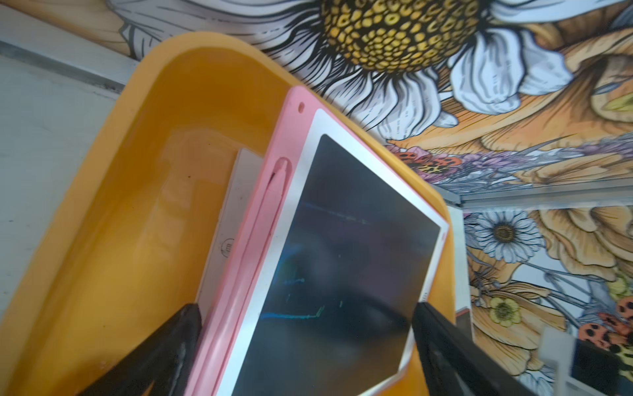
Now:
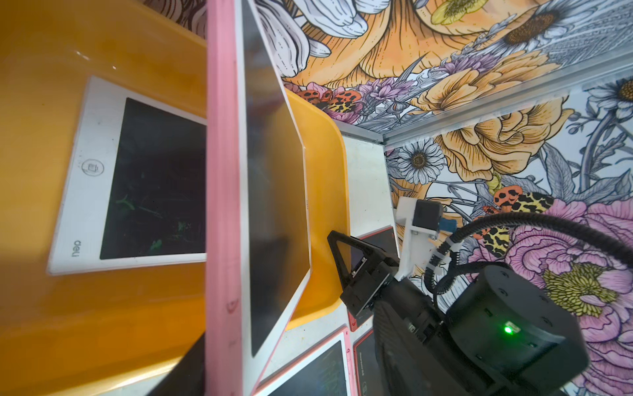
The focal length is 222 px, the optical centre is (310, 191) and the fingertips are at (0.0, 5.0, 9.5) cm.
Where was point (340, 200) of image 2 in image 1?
[446, 301]
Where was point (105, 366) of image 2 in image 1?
out of view
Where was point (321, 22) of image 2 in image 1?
[467, 98]
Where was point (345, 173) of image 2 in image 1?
[452, 264]
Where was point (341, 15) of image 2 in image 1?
[495, 94]
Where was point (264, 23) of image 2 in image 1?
[402, 94]
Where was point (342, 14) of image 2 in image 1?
[497, 93]
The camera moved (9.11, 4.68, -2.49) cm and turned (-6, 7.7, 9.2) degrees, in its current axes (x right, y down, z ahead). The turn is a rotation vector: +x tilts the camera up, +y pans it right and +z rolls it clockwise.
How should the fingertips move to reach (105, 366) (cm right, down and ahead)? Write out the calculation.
Same point in image 1: out of view, so can't triangulate
Depth by eye ~ 13.7 cm
Right of the camera ~ -12.7 cm
Down from the camera ~ 10.1 cm
Offset = (right, down, depth) - fingertips = (-12.7, 10.1, 13.7) - (0.0, 5.0, 9.5) = (-12.7, 5.1, 4.2) cm
If I closed now, would that point be between the fingertips? no
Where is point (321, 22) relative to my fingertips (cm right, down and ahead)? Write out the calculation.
Same point in image 1: (467, 98)
Lens distortion: small
With the camera's turn undone = (467, 98) rotated by (6, -7.7, -9.2) degrees = (415, 56)
Shift in x = 415 - 321 = 94 px
Pixels from centre = 415 - 310 = 105 px
Depth = (focal length * move right - pixels from centre * move ahead) / shift = (222 * 9.11 - 105 * (-2.49)) / 94 = (2022.42 - (-261.45)) / 94 = 2283.87 / 94 = 24.3 cm
Right of the camera ~ 1.3 cm
Down from the camera ~ -17.3 cm
Offset = (right, down, depth) - fingertips = (1.3, -17.3, 24.3) - (0.0, 5.0, 9.5) = (1.3, -22.3, 14.8) cm
If I closed now, would that point be between the fingertips? no
